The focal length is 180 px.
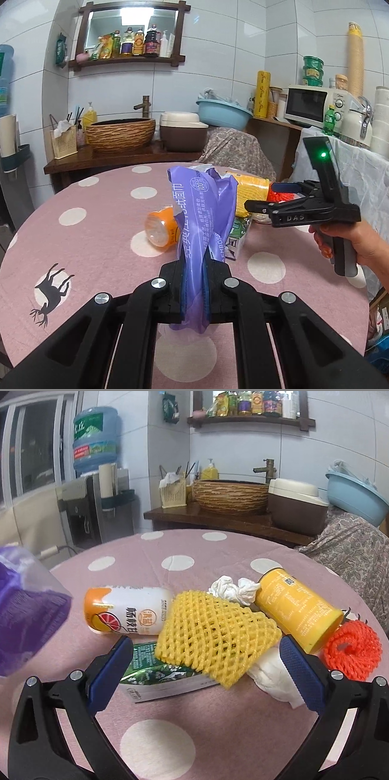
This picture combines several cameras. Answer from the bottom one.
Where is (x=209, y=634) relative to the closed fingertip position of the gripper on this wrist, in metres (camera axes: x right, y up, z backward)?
(0.002, -0.002, -0.008)

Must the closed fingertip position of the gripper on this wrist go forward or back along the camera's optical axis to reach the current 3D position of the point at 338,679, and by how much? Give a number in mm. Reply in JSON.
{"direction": "back", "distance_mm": 74}

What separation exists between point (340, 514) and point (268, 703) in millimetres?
734

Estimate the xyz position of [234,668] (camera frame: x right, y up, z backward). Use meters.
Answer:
(0.028, -0.062, -0.123)

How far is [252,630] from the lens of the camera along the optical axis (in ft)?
0.449

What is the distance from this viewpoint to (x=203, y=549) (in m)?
0.437

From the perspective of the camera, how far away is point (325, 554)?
52.8 cm

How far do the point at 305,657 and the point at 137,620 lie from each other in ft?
0.565

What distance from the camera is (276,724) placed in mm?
127

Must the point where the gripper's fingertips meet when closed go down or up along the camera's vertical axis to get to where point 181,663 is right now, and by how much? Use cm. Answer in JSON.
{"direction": "down", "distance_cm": 2.6}

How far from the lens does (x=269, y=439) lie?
72.9 centimetres

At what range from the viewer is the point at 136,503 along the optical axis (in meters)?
0.924

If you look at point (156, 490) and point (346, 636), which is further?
point (156, 490)

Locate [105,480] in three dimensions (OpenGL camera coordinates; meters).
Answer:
(-0.419, 0.479, -0.676)

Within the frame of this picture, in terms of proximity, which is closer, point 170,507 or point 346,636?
point 346,636

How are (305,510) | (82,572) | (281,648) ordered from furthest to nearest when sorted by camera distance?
(305,510)
(82,572)
(281,648)

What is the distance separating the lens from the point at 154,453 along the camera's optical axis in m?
0.759

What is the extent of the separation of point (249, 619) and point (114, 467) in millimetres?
872

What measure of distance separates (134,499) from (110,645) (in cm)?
85.8

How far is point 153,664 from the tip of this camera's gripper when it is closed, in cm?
5.5

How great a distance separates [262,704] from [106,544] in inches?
21.54

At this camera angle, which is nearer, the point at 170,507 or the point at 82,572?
the point at 82,572

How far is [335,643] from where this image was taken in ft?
0.482

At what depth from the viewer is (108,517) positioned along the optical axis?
0.824 meters

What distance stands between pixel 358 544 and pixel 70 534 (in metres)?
1.463

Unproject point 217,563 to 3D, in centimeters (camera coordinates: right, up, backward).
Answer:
(4.8, 4.6, -38.0)

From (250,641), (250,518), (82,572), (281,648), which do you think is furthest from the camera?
(250,518)
